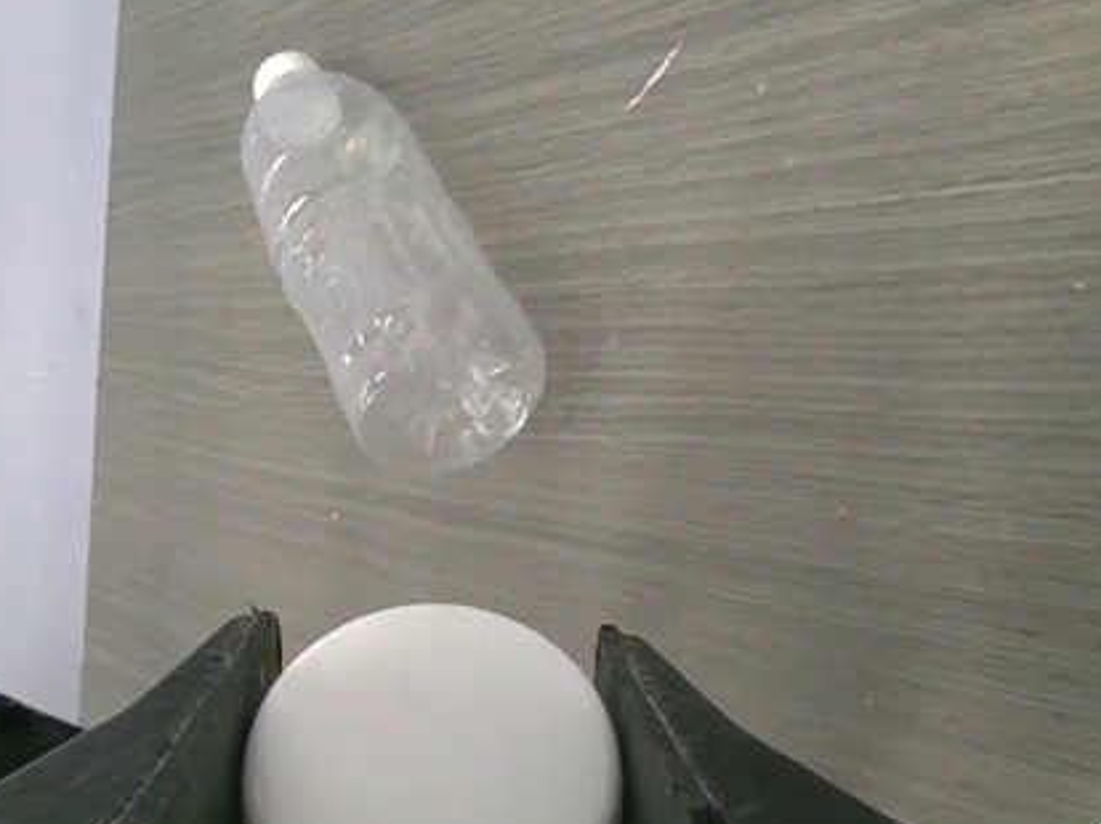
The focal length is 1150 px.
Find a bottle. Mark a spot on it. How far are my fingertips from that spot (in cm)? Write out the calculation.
Where the fingertips would meet: at (434, 655), depth ≈ 14.9 cm
Bottle: at (424, 336), depth ≈ 33.4 cm
Ahead = object depth − fingertip depth = 33.4 − 14.9 = 18.5 cm
Right of the fingertips ≈ -0.7 cm
Down from the fingertips ≈ -7.1 cm
Total distance = √(ahead² + right² + down²) = √(18.5² + (-0.7)² + (-7.1)²) = 19.8 cm
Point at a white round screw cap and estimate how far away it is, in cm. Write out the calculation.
Pixel: (432, 740)
Opposite edges: (245, 797), (618, 797)
Span in the image = 618 − 245 = 373 px
Actual span ≈ 3.7 cm
Depth = focal length × actual span ÷ span in the image = 1150 × 3.7 ÷ 373 = 11.4 cm
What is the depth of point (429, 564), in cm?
43.5
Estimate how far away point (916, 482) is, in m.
0.282
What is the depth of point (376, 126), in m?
0.407
